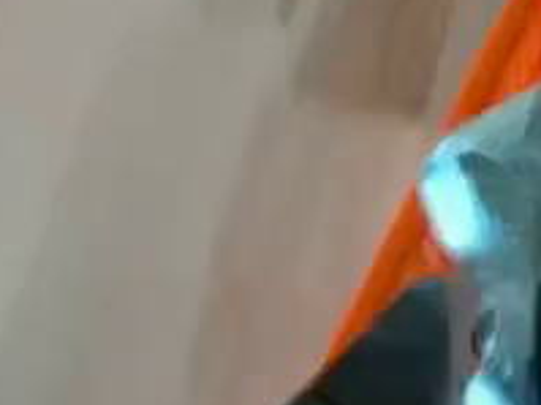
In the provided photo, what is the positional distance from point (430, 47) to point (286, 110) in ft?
0.14

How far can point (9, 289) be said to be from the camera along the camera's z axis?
0.782 feet

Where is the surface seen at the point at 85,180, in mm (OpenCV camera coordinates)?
(-48, -6, 246)

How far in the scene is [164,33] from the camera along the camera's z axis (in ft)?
0.85

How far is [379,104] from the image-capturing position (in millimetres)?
240

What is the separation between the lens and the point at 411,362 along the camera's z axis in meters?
0.08

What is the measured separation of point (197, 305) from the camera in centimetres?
22.8

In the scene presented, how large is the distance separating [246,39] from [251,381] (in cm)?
9.7

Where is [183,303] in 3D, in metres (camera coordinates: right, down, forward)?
(-0.021, 0.025, 0.229)

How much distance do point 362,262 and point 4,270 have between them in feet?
0.30

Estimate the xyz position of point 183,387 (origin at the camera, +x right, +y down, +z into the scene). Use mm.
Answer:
(-20, 45, 221)

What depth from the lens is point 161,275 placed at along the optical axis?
23.3 centimetres

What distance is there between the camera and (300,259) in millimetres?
228

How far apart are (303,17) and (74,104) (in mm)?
68

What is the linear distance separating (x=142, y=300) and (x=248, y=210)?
0.04 m

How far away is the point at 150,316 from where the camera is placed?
0.23m

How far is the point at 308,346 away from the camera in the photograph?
0.719 feet
